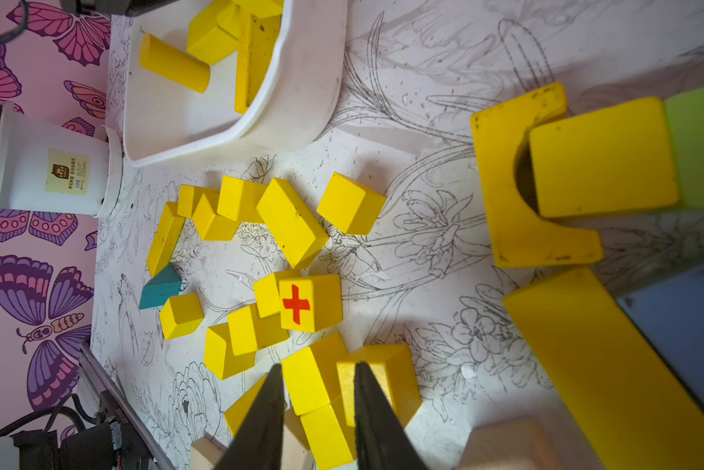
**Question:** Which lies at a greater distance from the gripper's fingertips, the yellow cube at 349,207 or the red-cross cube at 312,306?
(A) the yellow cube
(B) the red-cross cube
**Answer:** (A) the yellow cube

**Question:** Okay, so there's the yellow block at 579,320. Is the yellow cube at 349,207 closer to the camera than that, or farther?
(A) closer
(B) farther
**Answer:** (B) farther

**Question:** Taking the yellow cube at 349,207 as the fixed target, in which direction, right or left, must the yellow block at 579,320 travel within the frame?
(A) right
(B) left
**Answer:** (B) left

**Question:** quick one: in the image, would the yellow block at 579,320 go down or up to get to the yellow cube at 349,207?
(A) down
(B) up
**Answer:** (B) up

